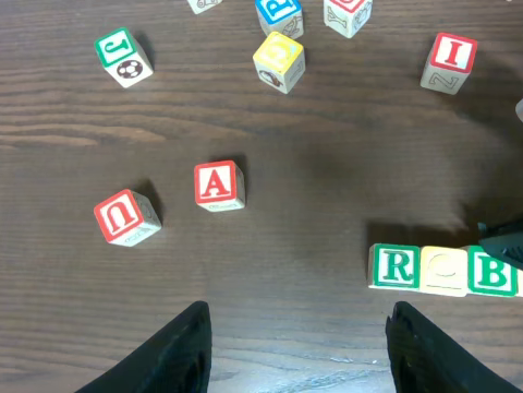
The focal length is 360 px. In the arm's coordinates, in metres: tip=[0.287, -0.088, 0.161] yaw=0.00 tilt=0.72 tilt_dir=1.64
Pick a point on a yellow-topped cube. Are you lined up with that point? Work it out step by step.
Yellow-topped cube: at (278, 58)
Going straight down, the gripper lands at: (308, 302)
Offset right in the picture ≈ -0.022 m
Offset up in the picture ≈ 0.182 m
Picture right, in the arm's axes = (cos(yaw), sin(yaw)) = (cos(0.00), sin(0.00)) = (1.000, 0.000)
Picture up, in the arm's axes = (-sin(yaw), cos(yaw)) = (0.000, 1.000)
Move = offset right · picture right + offset up · picture up = -0.022 · (1.000, 0.000) + 0.182 · (0.000, 1.000) = (-0.022, 0.182) m
New position = tip + move = (0.287, -0.088) + (-0.022, 0.182) = (0.265, 0.094) m
Distance to move = √((-0.022)² + 0.182²) = 0.183 m
Lined up (within 0.02 m)? 0.183 ≥ 0.02, so no
